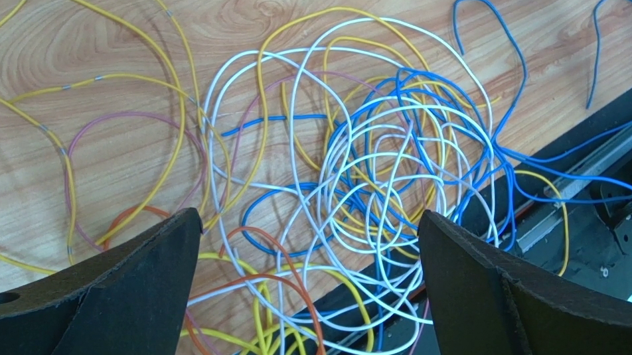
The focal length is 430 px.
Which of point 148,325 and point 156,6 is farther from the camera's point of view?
point 156,6

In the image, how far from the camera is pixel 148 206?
0.21 meters

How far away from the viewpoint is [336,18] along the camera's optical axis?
0.27 meters

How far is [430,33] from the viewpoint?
0.996 ft

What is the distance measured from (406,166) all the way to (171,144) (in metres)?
0.15

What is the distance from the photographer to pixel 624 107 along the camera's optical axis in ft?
1.39

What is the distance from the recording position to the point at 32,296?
0.245 ft

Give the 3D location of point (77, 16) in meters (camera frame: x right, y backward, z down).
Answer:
(-0.117, -0.206, -0.079)

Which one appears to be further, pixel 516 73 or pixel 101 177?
pixel 516 73

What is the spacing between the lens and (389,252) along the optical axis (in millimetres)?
267

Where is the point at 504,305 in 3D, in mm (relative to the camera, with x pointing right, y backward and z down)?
(37, -84, 25)

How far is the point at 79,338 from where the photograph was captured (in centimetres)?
7.1

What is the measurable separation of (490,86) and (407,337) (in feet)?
0.64

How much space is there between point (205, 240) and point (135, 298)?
129 millimetres

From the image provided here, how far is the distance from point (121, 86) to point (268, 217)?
10.1cm

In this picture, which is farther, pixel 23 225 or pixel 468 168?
pixel 468 168

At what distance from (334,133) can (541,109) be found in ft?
0.67

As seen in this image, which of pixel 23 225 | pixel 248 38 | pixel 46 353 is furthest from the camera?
pixel 248 38

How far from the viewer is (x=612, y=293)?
0.36 m

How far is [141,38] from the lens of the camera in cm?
21.8

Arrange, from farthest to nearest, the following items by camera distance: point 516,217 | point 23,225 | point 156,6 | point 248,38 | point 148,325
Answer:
point 516,217 → point 248,38 → point 156,6 → point 23,225 → point 148,325

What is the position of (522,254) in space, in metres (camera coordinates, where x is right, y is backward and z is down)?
(0.155, -0.325, 0.058)

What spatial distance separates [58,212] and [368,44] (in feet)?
0.67
